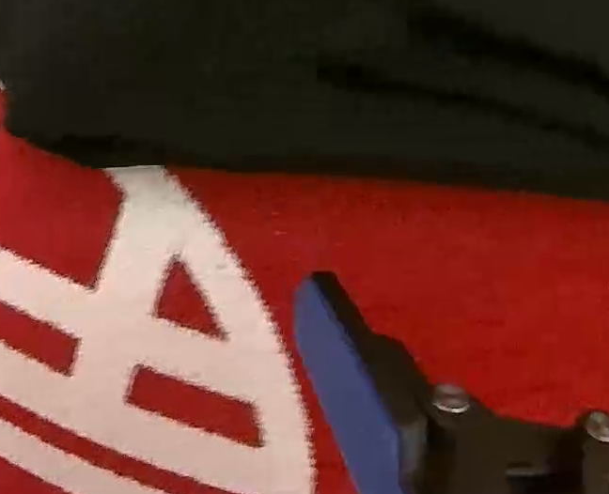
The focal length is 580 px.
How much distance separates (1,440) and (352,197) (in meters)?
0.137

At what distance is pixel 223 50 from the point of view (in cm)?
12.8

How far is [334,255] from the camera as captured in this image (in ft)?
0.511

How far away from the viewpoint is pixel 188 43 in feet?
0.414

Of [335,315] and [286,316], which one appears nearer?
[335,315]

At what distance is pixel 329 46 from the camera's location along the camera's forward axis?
0.132 m

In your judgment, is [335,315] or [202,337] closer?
[335,315]

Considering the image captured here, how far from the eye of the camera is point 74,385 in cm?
16.5

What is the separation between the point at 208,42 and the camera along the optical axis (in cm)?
12.7

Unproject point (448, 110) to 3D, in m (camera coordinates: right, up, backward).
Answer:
(0.037, 0.032, -0.138)

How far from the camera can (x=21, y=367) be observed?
165 mm

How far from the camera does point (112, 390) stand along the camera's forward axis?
164 millimetres

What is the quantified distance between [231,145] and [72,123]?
39mm

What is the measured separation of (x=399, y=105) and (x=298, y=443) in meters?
0.096

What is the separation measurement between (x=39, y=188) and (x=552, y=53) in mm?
150

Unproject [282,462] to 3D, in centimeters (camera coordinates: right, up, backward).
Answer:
(-0.3, -6.3, -16.4)
